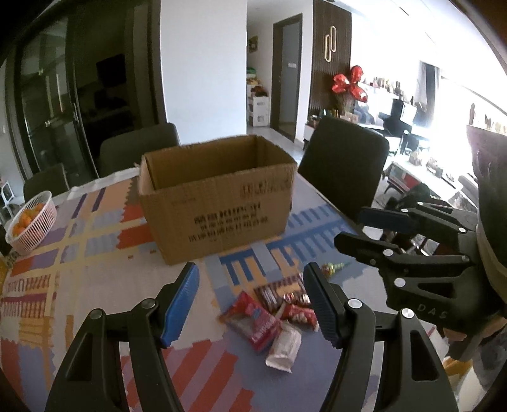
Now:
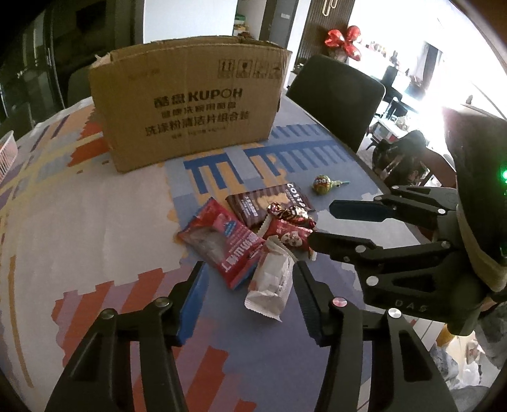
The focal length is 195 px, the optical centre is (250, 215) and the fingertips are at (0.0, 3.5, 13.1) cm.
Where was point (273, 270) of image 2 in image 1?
[284, 342]
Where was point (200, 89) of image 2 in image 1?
[228, 208]
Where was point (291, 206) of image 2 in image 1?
[300, 293]
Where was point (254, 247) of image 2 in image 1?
[273, 325]
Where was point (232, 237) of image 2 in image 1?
[258, 319]
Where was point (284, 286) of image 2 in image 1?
[291, 351]
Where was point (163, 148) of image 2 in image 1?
[202, 248]
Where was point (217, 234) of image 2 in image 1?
[248, 318]
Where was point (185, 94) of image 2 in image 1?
[217, 213]
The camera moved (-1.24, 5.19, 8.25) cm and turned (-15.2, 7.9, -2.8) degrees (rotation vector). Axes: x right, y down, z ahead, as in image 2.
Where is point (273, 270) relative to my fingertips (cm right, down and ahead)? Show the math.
In image 1: (284, 342)
Lens distortion: too large to triangulate
Estimated depth ≈ 14.2 cm
Right of the camera = (x - centre x) · depth / focal length = (273 - 250) · 14.2 / 195 = 1.7 cm
Down from the camera = (y - centre y) · depth / focal length = (270 - 215) · 14.2 / 195 = 4.0 cm
Offset = (right, down, depth) - fingertips = (1.7, 4.0, 14.2) - (0.0, 3.5, 13.1) = (1.7, 0.5, 1.1) cm
Is that point where the fingertips would close? maybe
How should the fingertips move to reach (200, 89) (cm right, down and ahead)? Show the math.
In image 1: (228, 208)
Lens distortion: too large to triangulate
Estimated depth ≈ 17.2 cm
Right of the camera ≈ -5.4 cm
Down from the camera ≈ -13.4 cm
Offset = (right, down, depth) - fingertips = (-5.4, -13.4, 17.2) - (0.0, 3.5, 13.1) = (-5.4, -16.9, 4.1) cm
Is that point where the fingertips would close? no
